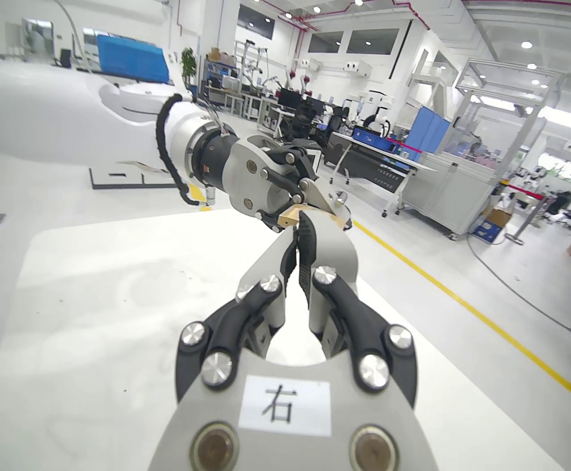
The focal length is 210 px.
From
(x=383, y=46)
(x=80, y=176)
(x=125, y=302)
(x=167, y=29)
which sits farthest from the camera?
(x=383, y=46)

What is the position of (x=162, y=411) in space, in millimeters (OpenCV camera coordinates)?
(-144, 212, 228)

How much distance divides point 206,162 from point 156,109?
0.269 ft

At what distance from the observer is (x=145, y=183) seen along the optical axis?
7.201ft

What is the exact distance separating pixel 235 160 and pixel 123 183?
2.499m

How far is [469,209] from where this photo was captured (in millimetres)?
2694

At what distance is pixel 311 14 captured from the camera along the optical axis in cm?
575.8

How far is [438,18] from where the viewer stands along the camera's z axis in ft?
12.033

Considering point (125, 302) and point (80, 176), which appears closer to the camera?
point (125, 302)

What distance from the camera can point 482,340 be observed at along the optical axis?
4.606 ft

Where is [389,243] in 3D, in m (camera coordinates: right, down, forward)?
(1.123, 0.177, 2.325)

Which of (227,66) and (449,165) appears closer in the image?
(449,165)

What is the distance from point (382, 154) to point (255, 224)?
294.4 cm

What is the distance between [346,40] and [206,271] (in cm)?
781.7

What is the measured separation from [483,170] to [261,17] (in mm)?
6797

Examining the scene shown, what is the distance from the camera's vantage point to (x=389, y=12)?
4867mm

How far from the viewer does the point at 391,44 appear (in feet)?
16.823

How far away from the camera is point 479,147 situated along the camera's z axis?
8.886 feet

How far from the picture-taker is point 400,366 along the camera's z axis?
6.0cm

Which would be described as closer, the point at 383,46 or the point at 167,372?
the point at 167,372

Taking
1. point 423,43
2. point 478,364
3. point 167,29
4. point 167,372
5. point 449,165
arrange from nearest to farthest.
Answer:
point 167,372, point 478,364, point 449,165, point 167,29, point 423,43

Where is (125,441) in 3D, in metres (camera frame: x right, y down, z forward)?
(-0.171, 0.226, 0.197)

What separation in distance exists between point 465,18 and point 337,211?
6.161 meters
